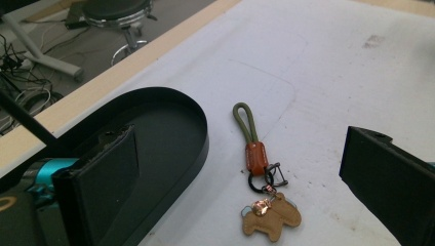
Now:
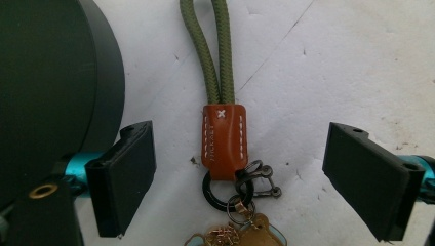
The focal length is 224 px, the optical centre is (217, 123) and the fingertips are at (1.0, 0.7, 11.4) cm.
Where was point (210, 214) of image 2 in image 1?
[253, 196]
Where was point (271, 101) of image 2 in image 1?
[275, 145]
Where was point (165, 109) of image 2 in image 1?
[227, 150]
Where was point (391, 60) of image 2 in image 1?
[324, 128]
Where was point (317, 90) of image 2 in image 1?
[295, 140]
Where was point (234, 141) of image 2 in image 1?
[260, 156]
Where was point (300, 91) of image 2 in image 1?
[287, 141]
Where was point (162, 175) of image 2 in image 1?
[227, 179]
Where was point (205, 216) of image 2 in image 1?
[250, 198]
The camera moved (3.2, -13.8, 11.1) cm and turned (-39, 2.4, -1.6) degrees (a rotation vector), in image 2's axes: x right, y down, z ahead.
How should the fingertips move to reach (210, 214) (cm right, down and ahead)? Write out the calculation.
Match in image 1: (253, 196)
Lens distortion: small
Corrected for the turn = (253, 196) rotated by (39, -2.4, 1.6) degrees = (244, 38)
Shift in y = 38 - 214 = -176 px
Pixels from centre = 38 - 123 = -85 px
Depth = (focal length · move down - pixels from centre · move ahead) / shift = (224 · (-13.8) - (-85) · 11.1) / (-176) = (-3091.2 - (-943.5)) / (-176) = -2147.7 / (-176) = 12.2 cm
Right of the camera = (x - centre x) · depth / focal length = (210 - 217) · 12.2 / 224 = -0.4 cm
Down from the camera = (y - centre y) · depth / focal length = (214 - 123) · 12.2 / 224 = 5.0 cm
Offset = (right, down, depth) - fingertips = (-0.4, 5.0, 12.2) - (1.0, 0.7, 11.4) = (-1.4, 4.3, 0.8) cm
Would the fingertips close on that exact spot? no
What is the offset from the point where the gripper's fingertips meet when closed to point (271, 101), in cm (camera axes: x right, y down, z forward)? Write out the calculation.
Match in image 1: (275, 145)
Lens distortion: small
Corrected for the turn = (275, 145) rotated by (39, -2.4, 1.6) degrees = (276, -22)
Shift in y = -22 - 101 = -123 px
Pixels from centre = -22 - 123 = -145 px
Depth = (focal length · move down - pixels from centre · move ahead) / shift = (224 · (-13.8) - (-145) · 11.1) / (-123) = (-3091.2 - (-1609.5)) / (-123) = -1481.7 / (-123) = 12.0 cm
Right of the camera = (x - centre x) · depth / focal length = (271 - 217) · 12.0 / 224 = 2.9 cm
Down from the camera = (y - centre y) · depth / focal length = (101 - 123) · 12.0 / 224 = -1.2 cm
Offset = (right, down, depth) - fingertips = (2.9, -1.2, 12.0) - (1.0, 0.7, 11.4) = (1.9, -1.9, 0.6) cm
Would the fingertips close on that exact spot? maybe
